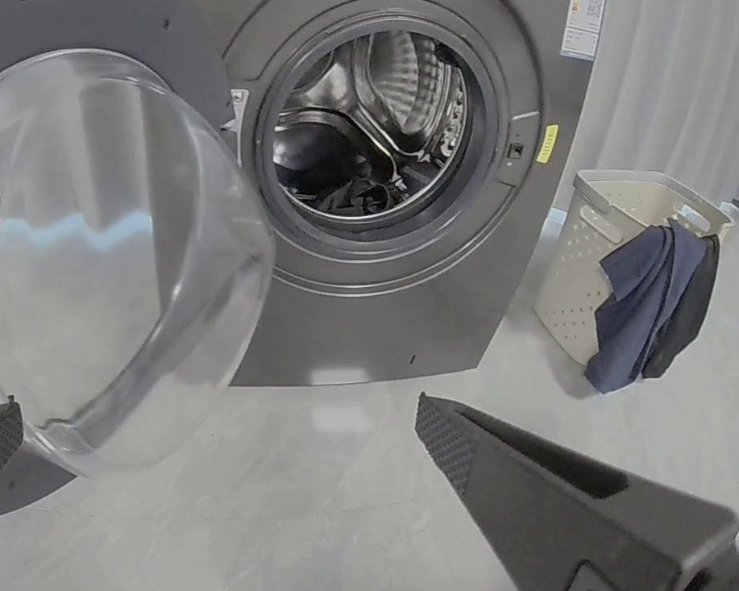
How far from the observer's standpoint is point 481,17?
1.444 feet

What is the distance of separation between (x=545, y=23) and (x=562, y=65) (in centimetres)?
6.4

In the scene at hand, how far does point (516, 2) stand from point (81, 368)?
59.3cm

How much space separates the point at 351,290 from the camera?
0.643 m

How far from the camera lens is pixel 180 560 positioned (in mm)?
504

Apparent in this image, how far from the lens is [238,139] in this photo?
444 mm

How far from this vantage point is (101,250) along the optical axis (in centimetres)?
24.4

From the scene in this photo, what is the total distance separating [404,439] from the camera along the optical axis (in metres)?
0.756

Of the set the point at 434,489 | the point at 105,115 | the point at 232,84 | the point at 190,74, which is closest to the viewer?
the point at 105,115

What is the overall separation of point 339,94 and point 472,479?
0.740 m

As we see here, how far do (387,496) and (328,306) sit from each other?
31.2cm

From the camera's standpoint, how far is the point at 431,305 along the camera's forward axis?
2.339 ft

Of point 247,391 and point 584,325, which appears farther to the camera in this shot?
point 584,325

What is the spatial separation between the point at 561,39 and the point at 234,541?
0.787 metres

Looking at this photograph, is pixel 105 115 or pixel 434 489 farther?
pixel 434 489

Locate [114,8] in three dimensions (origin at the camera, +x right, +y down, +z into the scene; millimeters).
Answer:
(-145, -174, 181)

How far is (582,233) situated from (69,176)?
0.937 m

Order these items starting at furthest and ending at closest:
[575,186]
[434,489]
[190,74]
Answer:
[575,186]
[434,489]
[190,74]

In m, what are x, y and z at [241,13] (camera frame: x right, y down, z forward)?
(-0.113, -0.284, 0.348)

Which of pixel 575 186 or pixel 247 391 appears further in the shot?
pixel 575 186

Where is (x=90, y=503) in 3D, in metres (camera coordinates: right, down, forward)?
(-0.372, 0.332, 0.508)

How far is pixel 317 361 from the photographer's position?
73.0 cm

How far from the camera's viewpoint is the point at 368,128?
78.6 centimetres
